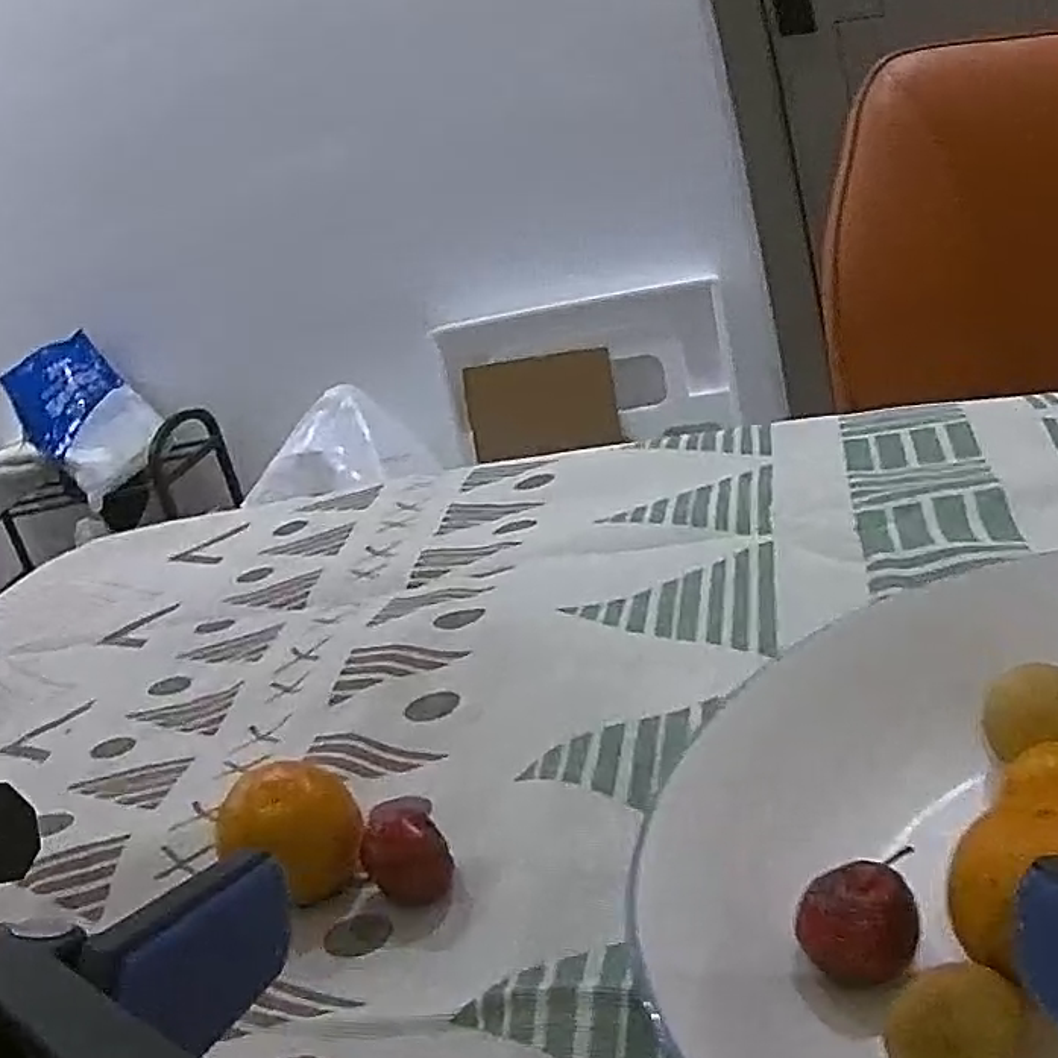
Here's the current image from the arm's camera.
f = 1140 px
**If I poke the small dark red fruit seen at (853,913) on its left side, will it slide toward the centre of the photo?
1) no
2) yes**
1)

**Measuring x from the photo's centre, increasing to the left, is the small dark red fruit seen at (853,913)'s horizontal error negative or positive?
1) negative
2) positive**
1)

